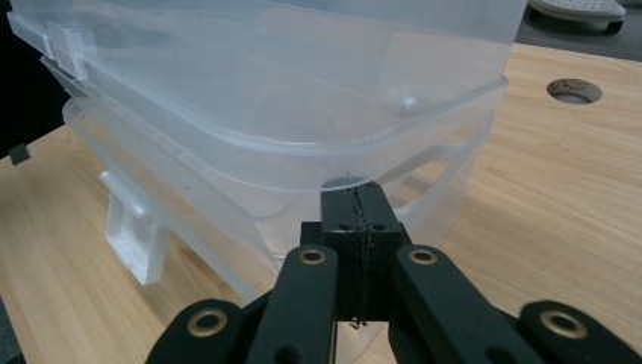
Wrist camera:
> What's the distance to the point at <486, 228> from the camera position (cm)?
I'd estimate 25.9 cm.
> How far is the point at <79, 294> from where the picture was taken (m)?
About 0.277 m from the camera.
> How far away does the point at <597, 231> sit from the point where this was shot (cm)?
24.2 cm or so.
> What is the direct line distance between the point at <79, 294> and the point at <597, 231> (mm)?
About 415 mm, straight-line.
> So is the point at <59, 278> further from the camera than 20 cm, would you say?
Yep
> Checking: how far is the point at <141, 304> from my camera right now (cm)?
Roughly 26.2 cm from the viewpoint.
